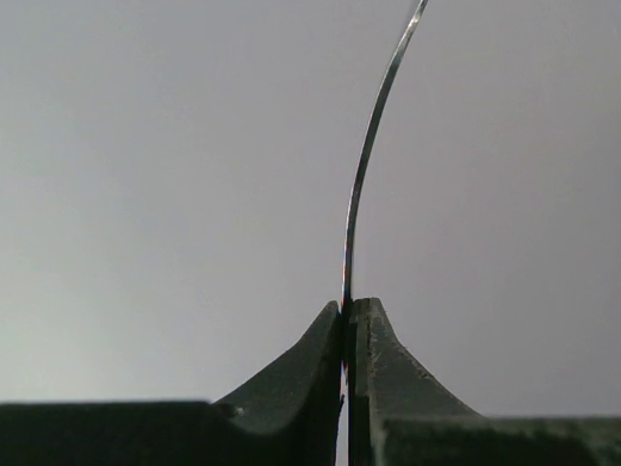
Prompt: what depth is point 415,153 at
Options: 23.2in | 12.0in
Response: 23.2in

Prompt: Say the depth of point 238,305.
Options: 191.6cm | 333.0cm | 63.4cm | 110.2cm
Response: 63.4cm

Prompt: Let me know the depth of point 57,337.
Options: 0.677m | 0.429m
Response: 0.677m

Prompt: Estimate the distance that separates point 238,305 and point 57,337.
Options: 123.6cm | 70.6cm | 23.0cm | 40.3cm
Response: 23.0cm

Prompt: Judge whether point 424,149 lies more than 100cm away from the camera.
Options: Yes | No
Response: No

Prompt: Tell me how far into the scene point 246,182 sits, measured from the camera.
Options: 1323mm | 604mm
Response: 604mm

